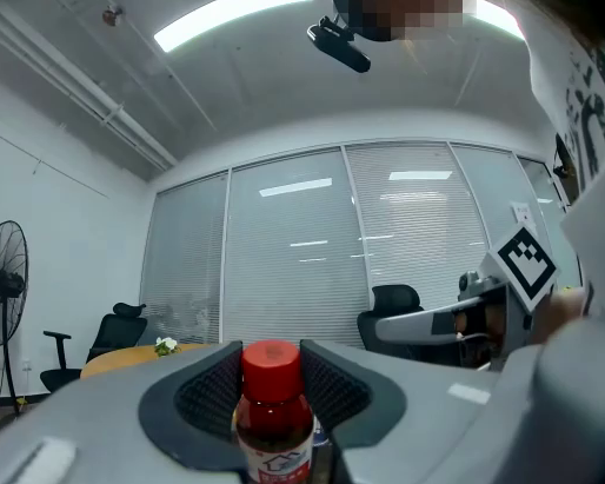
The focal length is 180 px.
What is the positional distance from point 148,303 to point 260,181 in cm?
168.6

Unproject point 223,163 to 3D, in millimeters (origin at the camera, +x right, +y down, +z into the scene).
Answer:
(-837, -880, 1735)

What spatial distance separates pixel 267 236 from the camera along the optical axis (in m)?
1.415

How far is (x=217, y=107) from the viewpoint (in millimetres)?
1969

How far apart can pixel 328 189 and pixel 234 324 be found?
4.402ft

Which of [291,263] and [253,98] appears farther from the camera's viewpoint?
[253,98]

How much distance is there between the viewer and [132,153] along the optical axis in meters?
1.592

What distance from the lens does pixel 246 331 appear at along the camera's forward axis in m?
1.190

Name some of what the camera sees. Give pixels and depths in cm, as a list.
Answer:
- small bottle [277,418]: 7.8 cm

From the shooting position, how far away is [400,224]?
132.2 centimetres

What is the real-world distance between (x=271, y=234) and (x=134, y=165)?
216.1cm

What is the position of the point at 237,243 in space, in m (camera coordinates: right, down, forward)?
(-0.549, 0.005, 1.428)

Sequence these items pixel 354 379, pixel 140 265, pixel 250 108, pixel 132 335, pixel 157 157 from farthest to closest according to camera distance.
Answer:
pixel 250 108
pixel 157 157
pixel 140 265
pixel 132 335
pixel 354 379

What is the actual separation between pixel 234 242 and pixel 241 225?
15.8 cm

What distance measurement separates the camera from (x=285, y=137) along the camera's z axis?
173.1cm

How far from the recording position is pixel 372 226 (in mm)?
1339

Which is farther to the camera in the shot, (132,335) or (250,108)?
(250,108)

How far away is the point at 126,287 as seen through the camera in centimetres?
127.2
